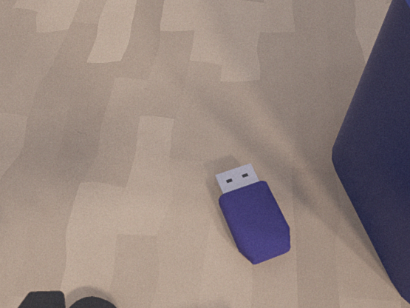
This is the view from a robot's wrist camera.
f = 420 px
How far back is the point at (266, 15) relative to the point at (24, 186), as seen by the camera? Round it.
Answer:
The range offset of the point at (266, 15) beyond the point at (24, 186) is 2 inches.
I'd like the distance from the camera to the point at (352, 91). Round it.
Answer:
Looking through the camera, the point at (352, 91) is about 7 inches away.
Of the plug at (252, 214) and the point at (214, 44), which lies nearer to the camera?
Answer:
Comparing the plug at (252, 214) with the point at (214, 44), the nearer to the camera is the plug at (252, 214).
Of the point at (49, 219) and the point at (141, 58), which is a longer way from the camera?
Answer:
In this photo, of the point at (49, 219) and the point at (141, 58), the more distant one is the point at (141, 58).
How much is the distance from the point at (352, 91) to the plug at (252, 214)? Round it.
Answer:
Going straight from the point at (352, 91) to the plug at (252, 214) covers 3 inches.
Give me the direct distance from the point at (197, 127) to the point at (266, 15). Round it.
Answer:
The straight-line distance between the point at (197, 127) and the point at (266, 15) is 3 inches.
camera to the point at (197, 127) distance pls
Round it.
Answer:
From where the picture was taken, the point at (197, 127) is about 7 inches away.
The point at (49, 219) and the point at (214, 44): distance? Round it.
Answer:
Between the point at (49, 219) and the point at (214, 44), the distance is 4 inches.
